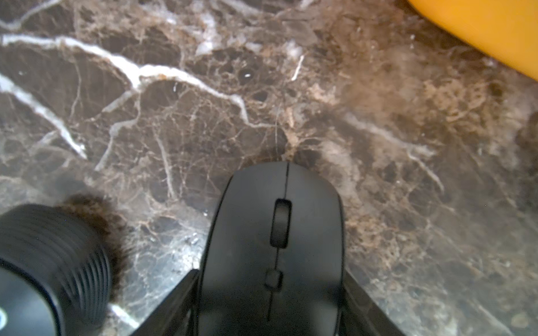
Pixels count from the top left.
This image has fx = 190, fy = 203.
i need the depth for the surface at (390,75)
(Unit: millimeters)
Its depth is about 96 mm.
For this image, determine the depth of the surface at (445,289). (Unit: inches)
Maybe 3.9 in.
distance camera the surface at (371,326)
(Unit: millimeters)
Depth: 62 mm.
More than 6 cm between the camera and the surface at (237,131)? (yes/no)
Yes.
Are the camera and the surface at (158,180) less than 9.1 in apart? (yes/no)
Yes.
